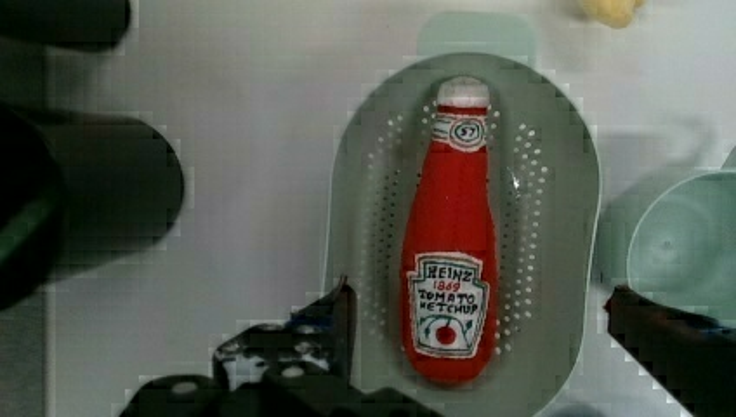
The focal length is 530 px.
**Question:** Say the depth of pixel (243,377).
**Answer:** 10.3 cm

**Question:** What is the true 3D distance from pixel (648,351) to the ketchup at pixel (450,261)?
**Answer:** 11.6 cm

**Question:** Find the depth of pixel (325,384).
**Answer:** 9.7 cm

